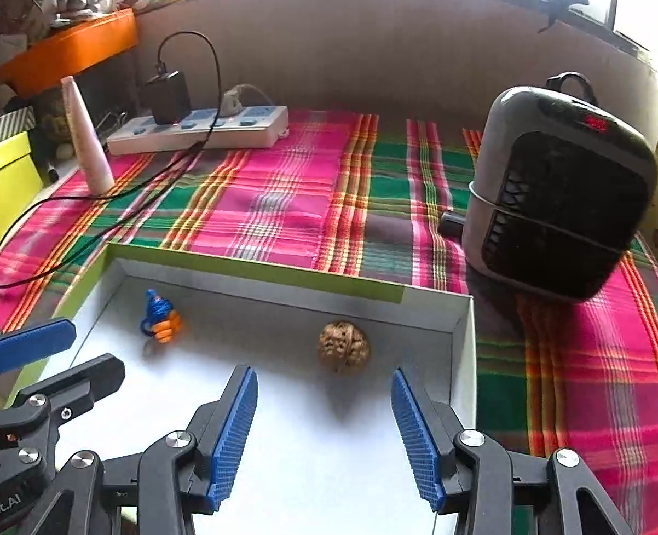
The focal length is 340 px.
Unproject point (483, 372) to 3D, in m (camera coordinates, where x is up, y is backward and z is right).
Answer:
(-0.059, -0.173, 0.089)

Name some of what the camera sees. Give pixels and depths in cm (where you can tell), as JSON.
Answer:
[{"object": "pink cone", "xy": [86, 138], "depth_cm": 26.9}, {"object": "blue-and-orange knotted cord charm", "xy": [161, 320]}, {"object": "power strip", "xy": [198, 133], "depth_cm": 35.1}, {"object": "orange tub", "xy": [69, 51]}, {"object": "walnut", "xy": [343, 346], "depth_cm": 16.1}, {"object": "grey-black heater", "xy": [557, 196], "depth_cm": 15.3}]

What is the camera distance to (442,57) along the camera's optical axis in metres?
0.397

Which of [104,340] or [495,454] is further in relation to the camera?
[104,340]

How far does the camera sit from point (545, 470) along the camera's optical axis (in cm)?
6.1

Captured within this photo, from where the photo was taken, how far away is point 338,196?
287 mm

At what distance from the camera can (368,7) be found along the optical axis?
1.219 ft

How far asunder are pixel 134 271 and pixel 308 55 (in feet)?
1.337

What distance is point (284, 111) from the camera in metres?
0.375

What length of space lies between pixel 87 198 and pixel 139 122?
16.9 cm

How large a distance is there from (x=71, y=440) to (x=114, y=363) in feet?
0.297

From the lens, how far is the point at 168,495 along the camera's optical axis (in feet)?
0.171

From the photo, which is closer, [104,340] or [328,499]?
[328,499]

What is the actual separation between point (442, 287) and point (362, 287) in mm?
69

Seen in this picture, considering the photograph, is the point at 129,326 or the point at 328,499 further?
the point at 129,326

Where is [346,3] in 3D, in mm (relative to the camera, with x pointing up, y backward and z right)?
(381, -373, 27)

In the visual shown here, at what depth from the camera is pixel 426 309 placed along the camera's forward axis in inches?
7.05

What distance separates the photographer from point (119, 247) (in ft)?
0.662
